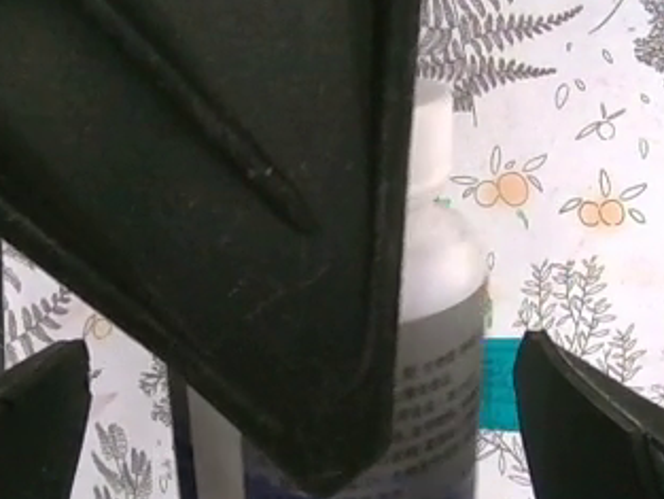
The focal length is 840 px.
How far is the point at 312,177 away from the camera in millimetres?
93

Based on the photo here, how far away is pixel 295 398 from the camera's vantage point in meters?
0.100

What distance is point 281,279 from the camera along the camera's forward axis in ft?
0.315

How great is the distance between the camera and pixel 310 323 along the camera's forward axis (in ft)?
0.321

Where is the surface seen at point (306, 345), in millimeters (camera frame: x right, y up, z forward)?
(-3, -11, 99)

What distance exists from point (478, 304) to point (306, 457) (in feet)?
0.111

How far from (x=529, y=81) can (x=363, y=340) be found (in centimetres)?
24.2

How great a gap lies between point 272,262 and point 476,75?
0.242 m

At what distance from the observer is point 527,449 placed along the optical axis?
0.476 ft

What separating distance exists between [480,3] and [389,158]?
254 millimetres

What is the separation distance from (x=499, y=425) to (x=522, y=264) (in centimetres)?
7.1

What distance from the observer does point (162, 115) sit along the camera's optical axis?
0.295 ft

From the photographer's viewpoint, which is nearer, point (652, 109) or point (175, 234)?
point (175, 234)

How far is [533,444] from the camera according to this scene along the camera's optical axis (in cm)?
14.0

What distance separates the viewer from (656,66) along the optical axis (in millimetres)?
316

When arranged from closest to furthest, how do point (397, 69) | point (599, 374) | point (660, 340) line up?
point (397, 69)
point (599, 374)
point (660, 340)

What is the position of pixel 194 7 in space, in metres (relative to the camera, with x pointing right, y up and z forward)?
(-0.014, 0.025, 0.087)

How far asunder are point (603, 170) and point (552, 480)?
0.202 metres

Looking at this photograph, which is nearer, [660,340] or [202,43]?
[202,43]

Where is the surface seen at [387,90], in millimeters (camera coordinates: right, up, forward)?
(6, 17, 89)

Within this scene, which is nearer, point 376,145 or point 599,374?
point 376,145

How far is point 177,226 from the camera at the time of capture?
0.094 m

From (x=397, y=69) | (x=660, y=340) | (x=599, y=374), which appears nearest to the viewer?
(x=397, y=69)
